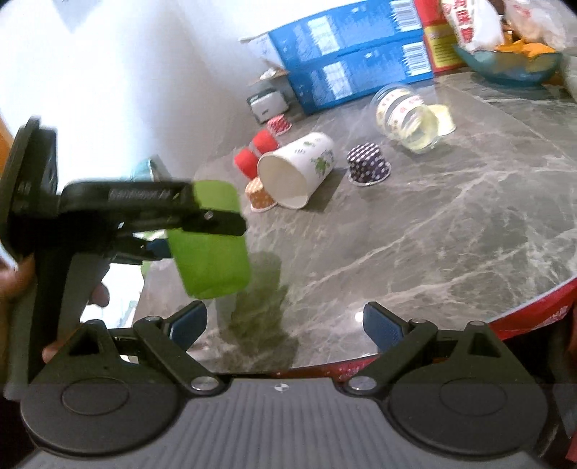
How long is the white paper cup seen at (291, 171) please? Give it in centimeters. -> 9.2 cm
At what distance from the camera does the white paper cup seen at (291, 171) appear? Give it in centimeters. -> 27.7 cm
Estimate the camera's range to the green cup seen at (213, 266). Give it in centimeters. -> 20.7 cm
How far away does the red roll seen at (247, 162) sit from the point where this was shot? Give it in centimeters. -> 35.9 cm
